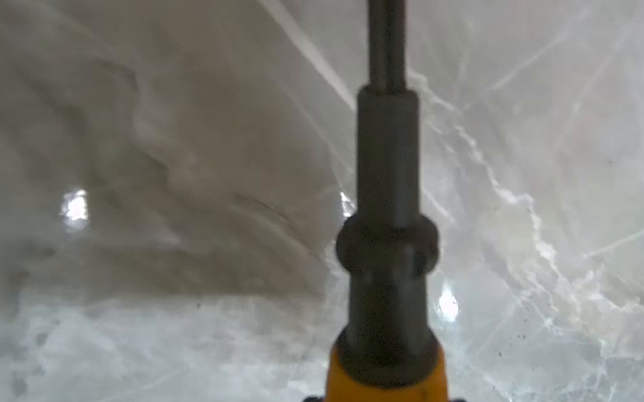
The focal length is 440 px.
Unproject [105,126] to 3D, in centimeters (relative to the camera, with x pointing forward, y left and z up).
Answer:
(9.3, 4.2, 1.4)

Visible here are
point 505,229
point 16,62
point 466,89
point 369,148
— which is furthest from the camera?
point 505,229

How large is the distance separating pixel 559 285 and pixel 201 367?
0.404 feet

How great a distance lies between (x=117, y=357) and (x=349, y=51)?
8.9 cm

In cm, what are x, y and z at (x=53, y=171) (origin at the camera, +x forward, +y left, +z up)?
(9.5, 5.2, 0.6)

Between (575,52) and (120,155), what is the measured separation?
11.7 cm

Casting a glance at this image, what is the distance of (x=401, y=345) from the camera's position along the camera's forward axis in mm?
69

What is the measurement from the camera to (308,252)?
0.118 m

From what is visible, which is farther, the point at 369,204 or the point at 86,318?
the point at 86,318

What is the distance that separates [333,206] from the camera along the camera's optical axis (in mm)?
114

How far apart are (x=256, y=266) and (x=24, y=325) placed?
0.050 metres

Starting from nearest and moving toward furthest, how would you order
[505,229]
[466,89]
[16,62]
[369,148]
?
1. [369,148]
2. [16,62]
3. [466,89]
4. [505,229]

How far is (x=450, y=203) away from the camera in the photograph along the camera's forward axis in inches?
4.87

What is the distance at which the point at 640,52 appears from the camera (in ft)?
0.389

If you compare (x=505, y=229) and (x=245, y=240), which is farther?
(x=505, y=229)

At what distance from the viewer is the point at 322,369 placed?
13.8cm

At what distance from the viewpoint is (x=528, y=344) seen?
0.162 metres

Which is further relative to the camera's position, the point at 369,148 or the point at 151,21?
the point at 151,21

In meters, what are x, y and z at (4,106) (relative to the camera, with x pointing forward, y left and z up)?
(0.088, 0.057, 0.016)

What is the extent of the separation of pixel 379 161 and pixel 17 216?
0.077 m

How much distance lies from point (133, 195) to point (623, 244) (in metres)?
0.164

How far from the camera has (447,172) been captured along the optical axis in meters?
0.119

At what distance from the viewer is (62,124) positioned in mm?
91
